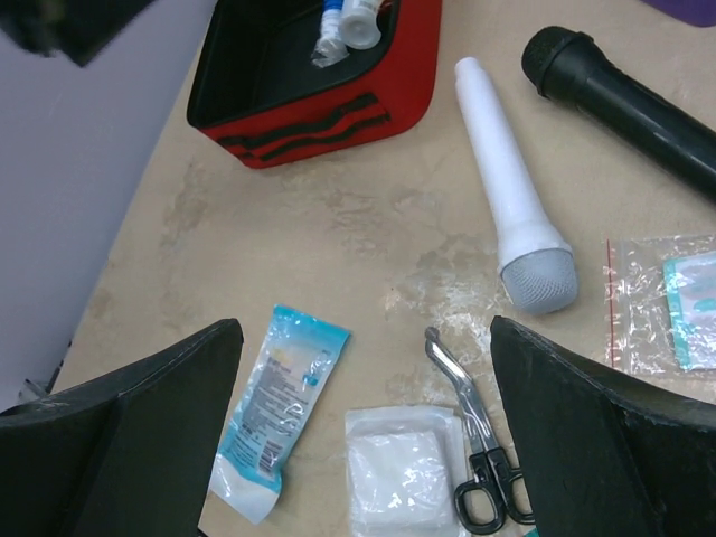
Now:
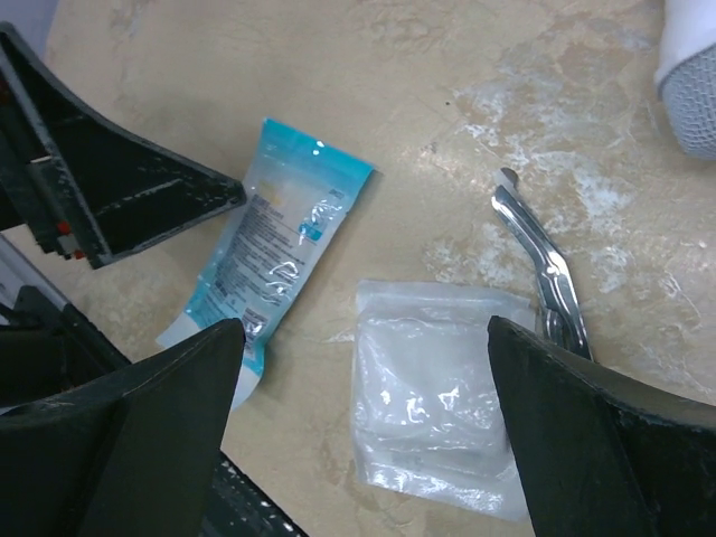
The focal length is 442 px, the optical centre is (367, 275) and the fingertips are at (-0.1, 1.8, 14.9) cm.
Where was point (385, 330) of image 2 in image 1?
[365, 443]
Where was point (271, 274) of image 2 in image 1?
[284, 413]
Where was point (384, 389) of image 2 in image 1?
[368, 487]
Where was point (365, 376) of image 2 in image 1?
[354, 480]
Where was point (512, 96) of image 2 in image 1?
[429, 283]
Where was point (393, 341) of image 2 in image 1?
[371, 450]
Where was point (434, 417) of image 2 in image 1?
[403, 501]
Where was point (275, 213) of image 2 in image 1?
[285, 369]
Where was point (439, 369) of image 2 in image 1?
[402, 465]
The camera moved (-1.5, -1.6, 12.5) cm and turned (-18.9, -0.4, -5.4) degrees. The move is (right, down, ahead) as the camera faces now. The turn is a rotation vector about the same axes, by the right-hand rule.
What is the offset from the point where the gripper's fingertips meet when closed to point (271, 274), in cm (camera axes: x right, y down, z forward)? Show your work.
Match in image 1: (284, 413)
Lens distortion: small, but the shift is too small to rely on once the turn is undone
Depth ≈ 26.8 cm
Right of the camera = (x - centre x) * depth / focal length = (271 - 367) * 26.8 / 442 = -5.8 cm
Down from the camera = (y - centre y) * depth / focal length = (274 - 275) * 26.8 / 442 = -0.1 cm
From the fingertips = (right, down, depth) - fingertips = (-5.8, -0.1, 26.8) - (-0.1, 1.8, 14.9) = (-5.7, -1.9, 11.9) cm
Is that point where the fingertips would close? no
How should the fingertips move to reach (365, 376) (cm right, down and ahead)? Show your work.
Match in image 1: (354, 480)
Lens distortion: small
With the camera's turn undone = (354, 480) rotated by (18.9, 0.4, 5.4) degrees = (347, 320)
Parallax in y = 320 - 376 = -56 px
Pixels from centre = 320 - 275 = 45 px
Depth = (focal length * move down - pixels from centre * move ahead) / parallax = (442 * (-1.6) - 45 * 12.5) / (-56) = (-707.2 - 562.5) / (-56) = -1269.7 / (-56) = 22.7 cm
Right of the camera = (x - centre x) * depth / focal length = (365 - 367) * 22.7 / 442 = -0.1 cm
Down from the camera = (y - centre y) * depth / focal length = (376 - 275) * 22.7 / 442 = 5.2 cm
From the fingertips = (right, down, depth) - fingertips = (-0.1, 5.2, 22.7) - (-0.1, 1.8, 14.9) = (0.0, 3.4, 7.8) cm
Is that point where the fingertips would close? no
